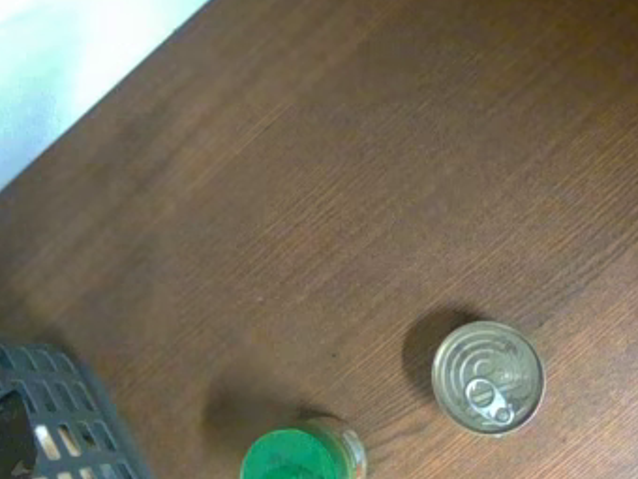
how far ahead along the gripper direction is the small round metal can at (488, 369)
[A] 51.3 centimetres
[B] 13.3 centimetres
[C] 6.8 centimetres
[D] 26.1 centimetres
D
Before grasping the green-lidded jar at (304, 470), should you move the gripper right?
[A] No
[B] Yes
A
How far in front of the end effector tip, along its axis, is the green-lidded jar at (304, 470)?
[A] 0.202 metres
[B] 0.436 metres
A
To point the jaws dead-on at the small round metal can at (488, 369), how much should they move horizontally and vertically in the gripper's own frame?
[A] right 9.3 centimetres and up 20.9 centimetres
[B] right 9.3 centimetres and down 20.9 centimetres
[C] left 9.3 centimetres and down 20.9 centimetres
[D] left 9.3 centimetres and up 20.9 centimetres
B
